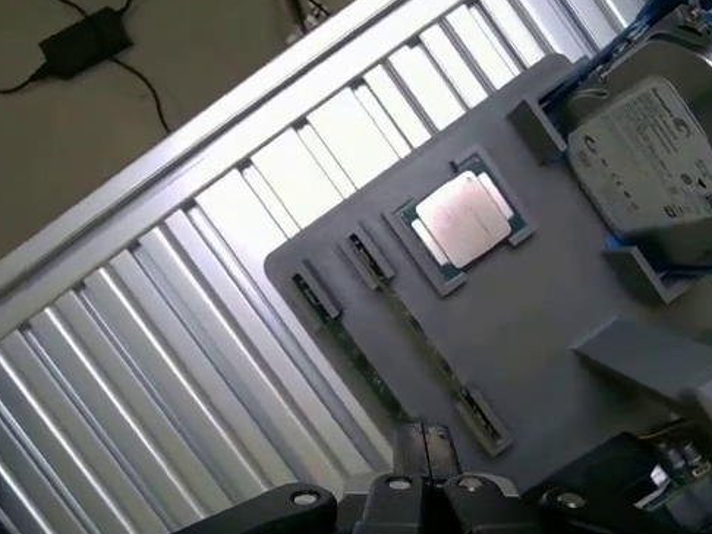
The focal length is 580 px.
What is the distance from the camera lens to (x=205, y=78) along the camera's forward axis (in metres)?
1.20

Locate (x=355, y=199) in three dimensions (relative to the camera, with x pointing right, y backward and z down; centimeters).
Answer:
(0.0, -32.7, -3.8)

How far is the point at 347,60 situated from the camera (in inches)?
13.08

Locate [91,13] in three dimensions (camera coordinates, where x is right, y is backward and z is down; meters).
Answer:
(-0.538, -1.198, -0.516)

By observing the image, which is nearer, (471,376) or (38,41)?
(471,376)

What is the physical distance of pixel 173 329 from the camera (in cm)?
33.8

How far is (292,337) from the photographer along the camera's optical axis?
1.099 feet

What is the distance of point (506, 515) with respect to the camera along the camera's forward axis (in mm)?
94

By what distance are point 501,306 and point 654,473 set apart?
0.11 metres

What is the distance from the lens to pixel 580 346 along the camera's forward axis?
1.054 ft

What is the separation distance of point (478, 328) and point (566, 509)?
229 mm

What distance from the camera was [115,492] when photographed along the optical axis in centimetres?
34.1

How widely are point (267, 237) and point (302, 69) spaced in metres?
0.10

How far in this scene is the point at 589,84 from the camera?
0.25 m

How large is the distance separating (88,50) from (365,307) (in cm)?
113.1

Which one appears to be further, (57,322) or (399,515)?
(57,322)

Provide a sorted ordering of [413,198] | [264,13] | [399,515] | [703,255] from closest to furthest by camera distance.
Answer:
[399,515] → [703,255] → [413,198] → [264,13]

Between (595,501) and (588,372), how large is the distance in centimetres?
24.0

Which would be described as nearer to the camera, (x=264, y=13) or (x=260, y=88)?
(x=260, y=88)

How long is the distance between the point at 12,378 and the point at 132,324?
7.9 centimetres

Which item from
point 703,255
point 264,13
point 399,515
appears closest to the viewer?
point 399,515

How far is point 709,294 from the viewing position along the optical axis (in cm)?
31.8

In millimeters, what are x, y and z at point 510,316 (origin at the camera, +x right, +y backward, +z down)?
(88, -323, 28)
